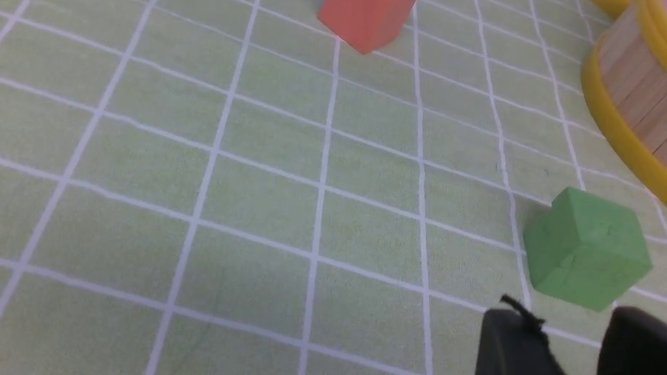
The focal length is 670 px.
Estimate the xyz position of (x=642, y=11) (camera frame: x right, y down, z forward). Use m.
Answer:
(0.183, -0.105, 0.407)

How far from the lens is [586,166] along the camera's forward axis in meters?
0.381

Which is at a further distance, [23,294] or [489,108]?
[489,108]

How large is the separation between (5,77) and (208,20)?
10.9 cm

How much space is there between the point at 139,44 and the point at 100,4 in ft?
0.100

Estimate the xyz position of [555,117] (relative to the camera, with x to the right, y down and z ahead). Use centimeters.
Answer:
(13.2, -4.1, 40.4)

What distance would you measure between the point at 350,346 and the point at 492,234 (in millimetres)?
104

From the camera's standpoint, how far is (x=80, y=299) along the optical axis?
0.209 meters

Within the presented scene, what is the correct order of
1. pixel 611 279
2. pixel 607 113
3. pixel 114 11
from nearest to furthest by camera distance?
pixel 611 279
pixel 114 11
pixel 607 113

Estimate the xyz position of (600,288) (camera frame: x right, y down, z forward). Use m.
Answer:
(0.114, 0.043, 0.293)

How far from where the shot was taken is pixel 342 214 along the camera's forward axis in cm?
28.0

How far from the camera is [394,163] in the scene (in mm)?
316

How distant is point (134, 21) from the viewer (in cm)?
31.0

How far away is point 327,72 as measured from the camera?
345mm

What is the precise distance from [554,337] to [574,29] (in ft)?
0.966

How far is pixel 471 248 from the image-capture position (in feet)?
0.976

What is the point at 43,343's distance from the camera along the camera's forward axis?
0.195 metres

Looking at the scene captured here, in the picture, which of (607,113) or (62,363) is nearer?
(62,363)

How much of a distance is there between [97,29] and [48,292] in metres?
0.138

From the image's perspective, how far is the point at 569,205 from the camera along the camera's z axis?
0.958 ft

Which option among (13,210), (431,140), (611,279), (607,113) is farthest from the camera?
(607,113)

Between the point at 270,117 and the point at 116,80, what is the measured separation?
0.068 meters

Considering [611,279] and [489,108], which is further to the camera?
[489,108]
